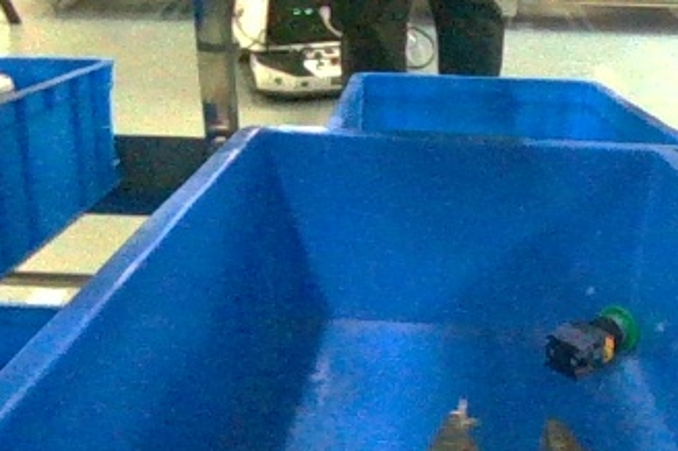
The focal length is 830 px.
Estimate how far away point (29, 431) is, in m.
0.293
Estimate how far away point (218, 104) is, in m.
1.069
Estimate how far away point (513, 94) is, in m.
1.106
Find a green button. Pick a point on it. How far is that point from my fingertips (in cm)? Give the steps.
Where the fingertips would meet: at (496, 439), depth ≈ 10.1 cm
Green button: at (594, 340), depth ≈ 65.1 cm
Ahead = object depth − fingertip depth = 65.1 − 10.1 = 55.0 cm
Right of the fingertips ≈ 12.6 cm
Down from the fingertips ≈ 4.7 cm
Total distance = √(ahead² + right² + down²) = √(55.0² + 12.6² + 4.7²) = 56.6 cm
